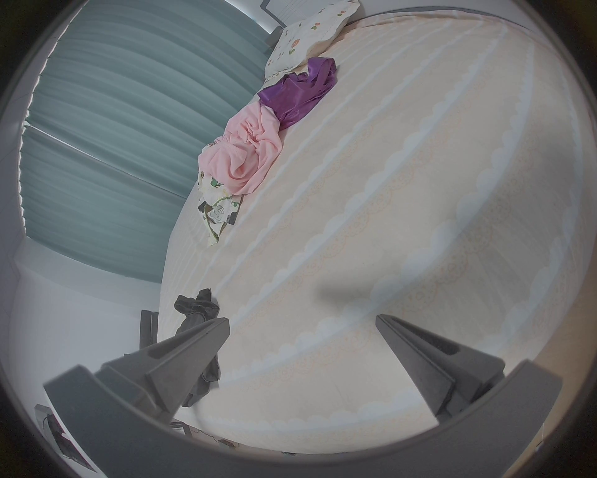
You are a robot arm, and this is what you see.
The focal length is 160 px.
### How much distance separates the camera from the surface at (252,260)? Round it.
The surface at (252,260) sits about 23 cm away.

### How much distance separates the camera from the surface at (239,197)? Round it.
The surface at (239,197) sits about 32 cm away.

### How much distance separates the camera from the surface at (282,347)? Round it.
The surface at (282,347) sits about 15 cm away.

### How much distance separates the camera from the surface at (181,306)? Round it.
The surface at (181,306) sits about 26 cm away.

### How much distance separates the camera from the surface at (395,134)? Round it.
The surface at (395,134) sits about 13 cm away.

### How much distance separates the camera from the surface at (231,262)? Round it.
The surface at (231,262) sits about 27 cm away.

